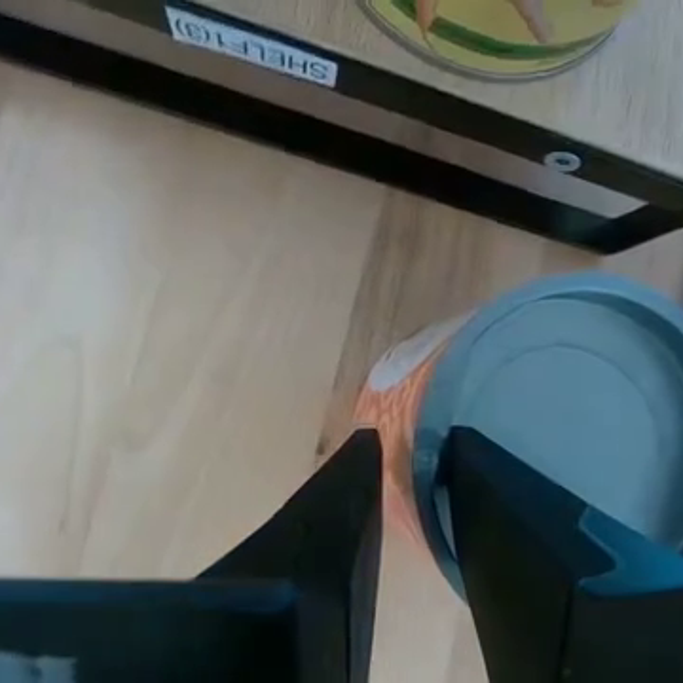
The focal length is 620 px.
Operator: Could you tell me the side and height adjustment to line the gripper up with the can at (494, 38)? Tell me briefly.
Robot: About 16 mm to the right and 70 mm up.
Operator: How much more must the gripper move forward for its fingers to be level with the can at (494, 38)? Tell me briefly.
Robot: Still 27 mm.
